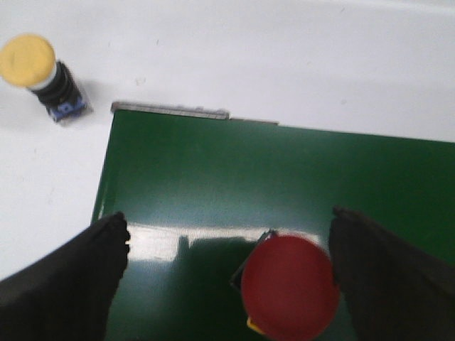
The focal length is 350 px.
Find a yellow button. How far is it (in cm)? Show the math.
Position in the image: (27, 56)
Edges: (27, 34), (27, 87)
Size in pixels = 87 − 34 = 53 px
Real size ≈ 3.7 cm
Distance = focal length × real size / size in pixels = 350 × 3.7 / 53 = 24.4 cm
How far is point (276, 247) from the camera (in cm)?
15.1
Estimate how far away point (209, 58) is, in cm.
31.7
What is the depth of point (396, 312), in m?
0.080
